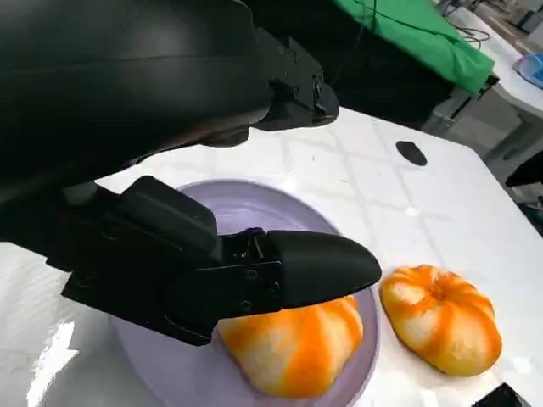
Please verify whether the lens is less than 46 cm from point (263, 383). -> yes
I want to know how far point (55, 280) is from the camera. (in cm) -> Approximately 21.8 cm.
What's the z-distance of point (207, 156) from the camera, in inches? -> I'd say 13.9 in.
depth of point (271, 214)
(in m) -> I'd say 0.313 m.
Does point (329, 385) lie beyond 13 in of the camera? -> no
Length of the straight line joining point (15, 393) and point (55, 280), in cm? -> Just about 6.6 cm.
